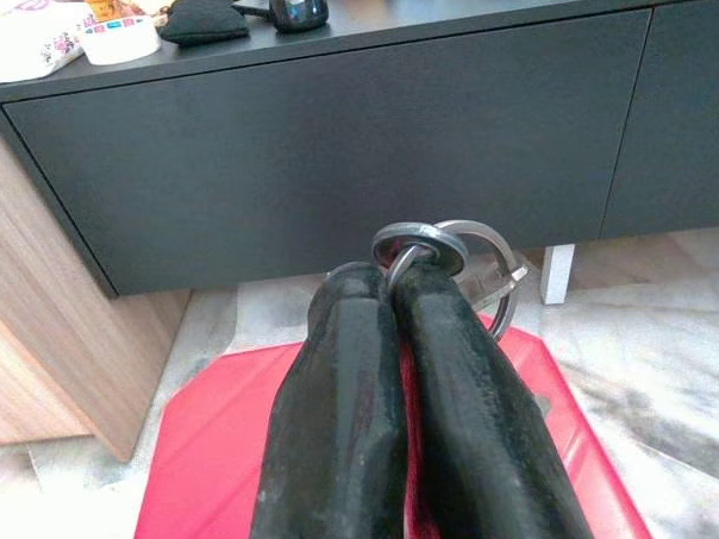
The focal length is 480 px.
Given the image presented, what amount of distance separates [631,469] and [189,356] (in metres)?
0.777

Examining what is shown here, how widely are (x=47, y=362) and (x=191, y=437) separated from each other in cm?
44.7

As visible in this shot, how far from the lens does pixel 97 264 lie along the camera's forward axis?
0.727 m

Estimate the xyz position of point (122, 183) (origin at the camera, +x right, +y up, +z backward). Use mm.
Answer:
(-319, 115, -640)

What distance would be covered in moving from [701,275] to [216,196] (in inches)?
35.99

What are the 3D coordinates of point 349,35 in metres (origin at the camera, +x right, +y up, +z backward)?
(-0.012, 0.263, -0.530)

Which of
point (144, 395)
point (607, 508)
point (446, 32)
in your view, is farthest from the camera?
point (144, 395)

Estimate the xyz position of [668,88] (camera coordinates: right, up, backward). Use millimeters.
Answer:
(375, 220, -576)

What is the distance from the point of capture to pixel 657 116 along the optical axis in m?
0.598

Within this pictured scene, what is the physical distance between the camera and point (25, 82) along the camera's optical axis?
555mm

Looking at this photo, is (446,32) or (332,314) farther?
(446,32)

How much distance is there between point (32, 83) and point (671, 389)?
0.992m

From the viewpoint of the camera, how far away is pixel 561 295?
90.7 cm

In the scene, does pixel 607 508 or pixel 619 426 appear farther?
pixel 619 426

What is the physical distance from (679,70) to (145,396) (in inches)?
36.57

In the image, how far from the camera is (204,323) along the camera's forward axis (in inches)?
39.97

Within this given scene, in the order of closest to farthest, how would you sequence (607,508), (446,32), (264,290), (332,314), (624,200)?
1. (332,314)
2. (607,508)
3. (446,32)
4. (624,200)
5. (264,290)

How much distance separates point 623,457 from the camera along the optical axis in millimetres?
698

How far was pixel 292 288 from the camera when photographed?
3.482 feet

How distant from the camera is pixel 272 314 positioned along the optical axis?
39.89 inches

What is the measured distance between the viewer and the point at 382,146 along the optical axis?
0.614 metres

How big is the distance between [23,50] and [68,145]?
0.112 m

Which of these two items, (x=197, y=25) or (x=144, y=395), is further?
(x=144, y=395)
